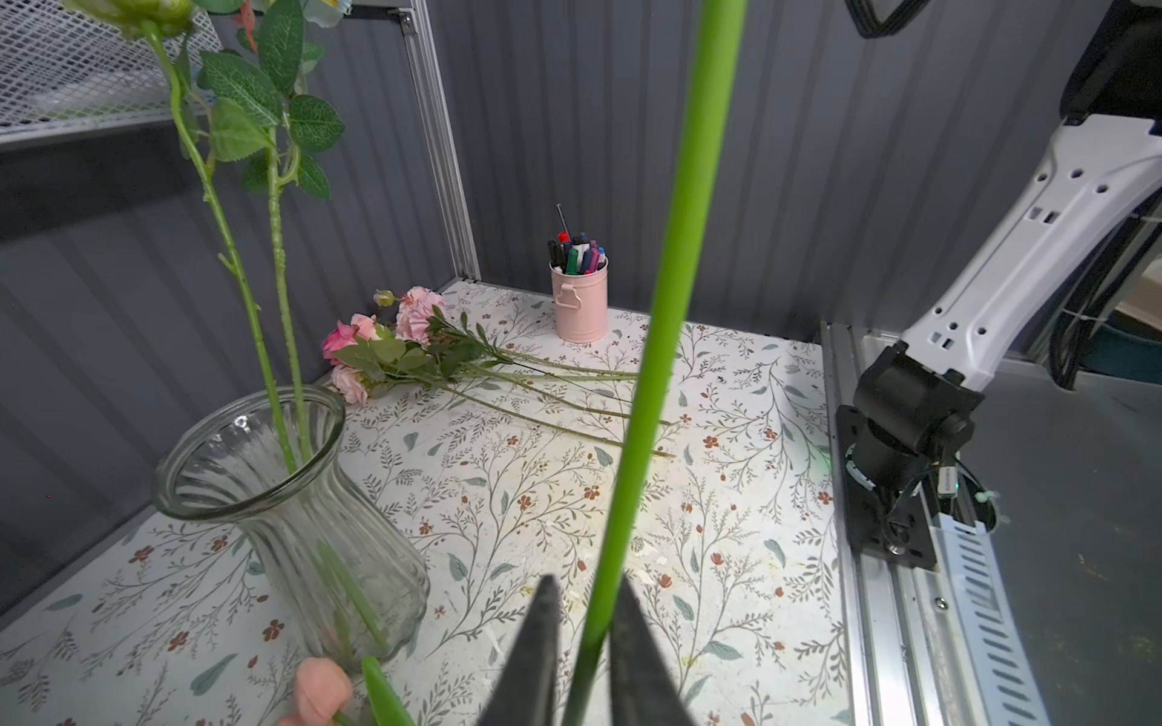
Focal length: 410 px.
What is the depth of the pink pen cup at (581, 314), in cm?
66.1
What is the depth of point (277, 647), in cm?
35.3
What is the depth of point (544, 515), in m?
0.441
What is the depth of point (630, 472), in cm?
7.1
